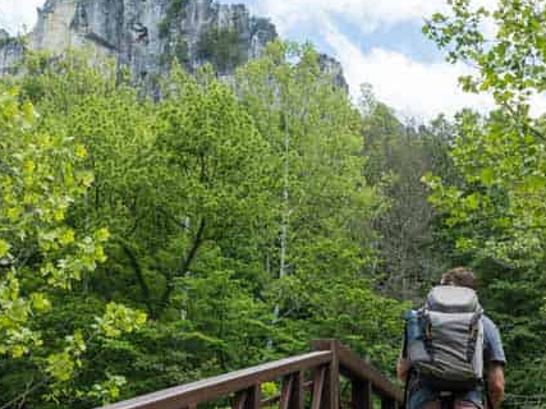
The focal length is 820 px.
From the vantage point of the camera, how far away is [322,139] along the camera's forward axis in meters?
26.8

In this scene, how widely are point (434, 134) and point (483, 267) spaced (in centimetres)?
965

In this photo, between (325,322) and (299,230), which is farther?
(299,230)

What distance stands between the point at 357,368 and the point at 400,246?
2254 cm

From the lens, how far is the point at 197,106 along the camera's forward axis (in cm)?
2160

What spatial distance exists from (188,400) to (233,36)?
77.2 m

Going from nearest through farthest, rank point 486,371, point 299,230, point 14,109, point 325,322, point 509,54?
point 486,371 < point 509,54 < point 14,109 < point 325,322 < point 299,230

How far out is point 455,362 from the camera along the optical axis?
12.5 ft

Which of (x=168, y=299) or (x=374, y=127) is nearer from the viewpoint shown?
(x=168, y=299)

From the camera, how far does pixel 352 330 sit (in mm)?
20002

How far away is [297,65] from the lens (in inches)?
1105

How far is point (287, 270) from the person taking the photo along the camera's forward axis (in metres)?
24.2

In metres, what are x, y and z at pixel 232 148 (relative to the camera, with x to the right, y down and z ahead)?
(-1.04, -1.41, 21.49)

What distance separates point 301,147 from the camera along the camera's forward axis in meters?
26.8

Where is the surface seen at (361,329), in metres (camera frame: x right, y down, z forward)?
(2.18, 3.07, 19.89)

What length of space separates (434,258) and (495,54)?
71.4ft

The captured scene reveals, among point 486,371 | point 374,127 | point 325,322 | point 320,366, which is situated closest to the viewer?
point 486,371

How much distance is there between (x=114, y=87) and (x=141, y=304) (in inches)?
476

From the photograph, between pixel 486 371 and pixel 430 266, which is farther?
pixel 430 266

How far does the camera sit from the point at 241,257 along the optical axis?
23692mm

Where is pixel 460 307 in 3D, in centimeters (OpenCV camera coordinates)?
(91, 50, 391)

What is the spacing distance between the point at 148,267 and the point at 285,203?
4.41 metres

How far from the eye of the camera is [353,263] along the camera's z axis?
21936 mm
